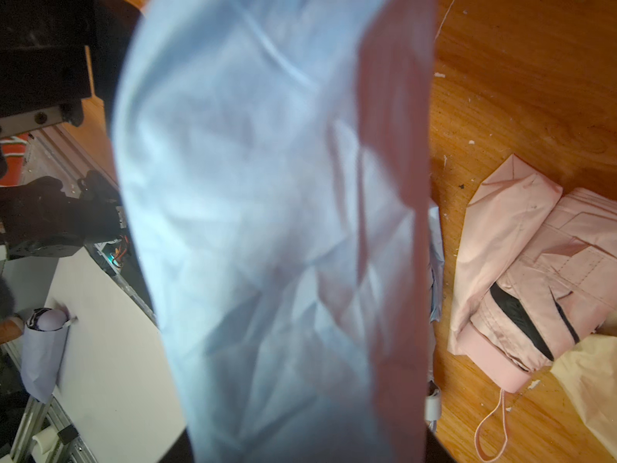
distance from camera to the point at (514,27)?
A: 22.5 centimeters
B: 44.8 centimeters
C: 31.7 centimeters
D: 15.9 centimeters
A
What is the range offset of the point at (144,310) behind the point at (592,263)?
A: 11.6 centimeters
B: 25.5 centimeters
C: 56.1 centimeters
B
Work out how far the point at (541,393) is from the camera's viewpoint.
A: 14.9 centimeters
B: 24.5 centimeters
B
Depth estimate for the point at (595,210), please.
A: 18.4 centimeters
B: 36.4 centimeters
A
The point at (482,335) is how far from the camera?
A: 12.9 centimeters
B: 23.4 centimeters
B
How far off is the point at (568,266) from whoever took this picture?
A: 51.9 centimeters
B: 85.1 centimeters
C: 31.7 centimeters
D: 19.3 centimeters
D
